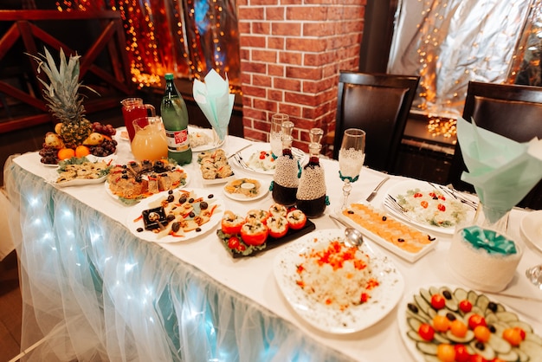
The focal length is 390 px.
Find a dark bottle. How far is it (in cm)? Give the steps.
Position in the image: (176, 123)
Opposite edges: (167, 73), (182, 164)
Span in pixels = sqrt((182 - 167)^2 + (164 - 73)^2) = 92 px
True span: about 31.8 cm
Depth = focal length * true span / span in pixels = 390 * 31.8 / 92 = 134.8 cm
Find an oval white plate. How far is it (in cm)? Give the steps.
Position in the image: (334, 315)
Opposite edges: (274, 270), (395, 305)
Span in pixels = sqrt((395 - 274)^2 + (305 - 270)^2) = 126 px
True span: about 25.9 cm
Depth = focal length * true span / span in pixels = 390 * 25.9 / 126 = 80.2 cm
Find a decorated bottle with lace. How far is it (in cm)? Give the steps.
Position in the image: (312, 180)
Opposite edges: (310, 216), (316, 128)
Span in pixels = sqrt((316 - 310)^2 + (216 - 128)^2) = 88 px
True span: about 23.7 cm
Depth = focal length * true span / span in pixels = 390 * 23.7 / 88 = 105.0 cm
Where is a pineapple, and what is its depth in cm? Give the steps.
Position in the image: (66, 97)
Opposite edges: (46, 48), (79, 145)
Span in pixels = sqrt((79 - 46)^2 + (145 - 48)^2) = 102 px
True span: about 38.6 cm
Depth = focal length * true span / span in pixels = 390 * 38.6 / 102 = 147.6 cm
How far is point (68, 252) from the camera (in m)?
1.383
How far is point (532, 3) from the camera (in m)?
1.761
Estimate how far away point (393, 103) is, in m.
1.608
